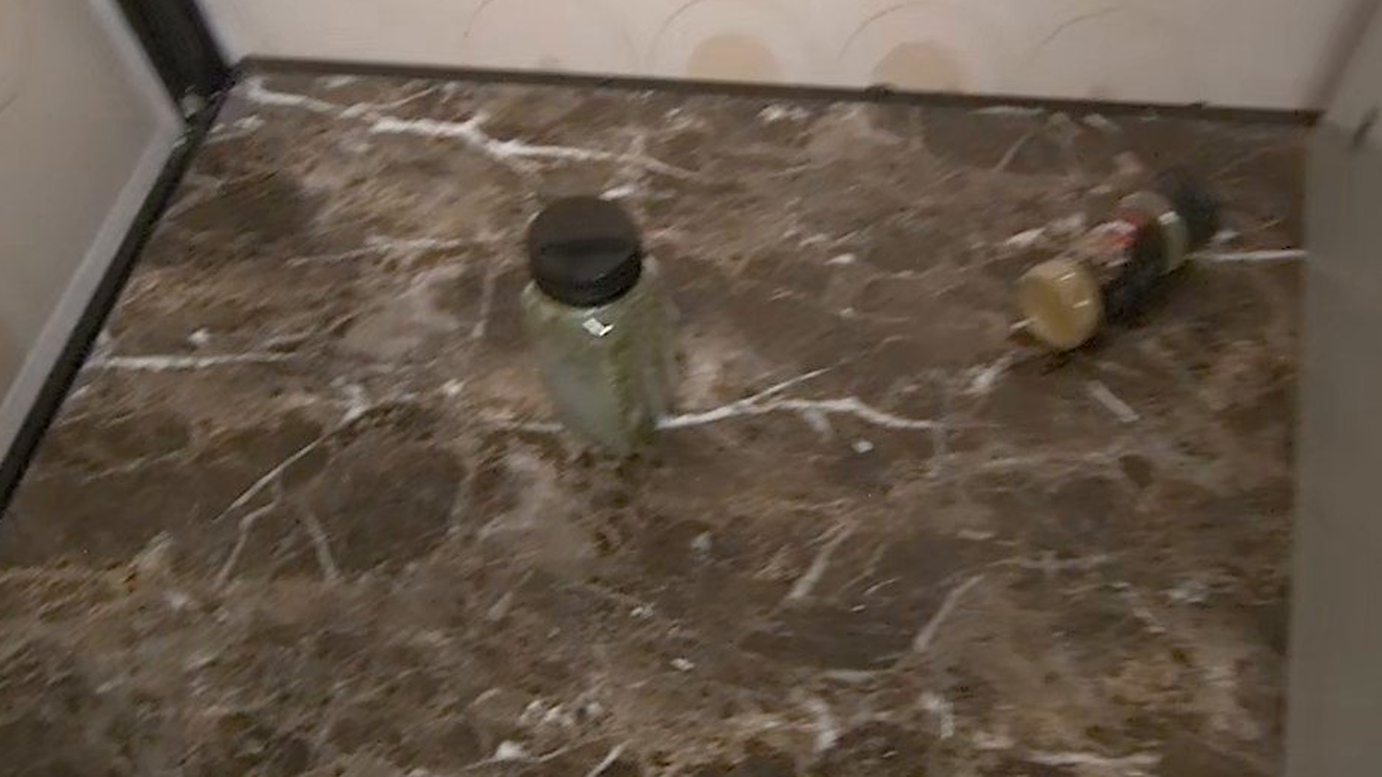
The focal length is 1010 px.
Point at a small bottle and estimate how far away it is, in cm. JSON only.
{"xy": [594, 301], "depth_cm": 36.8}
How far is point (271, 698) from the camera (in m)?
0.382
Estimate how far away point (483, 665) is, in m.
0.391
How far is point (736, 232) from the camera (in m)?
0.521
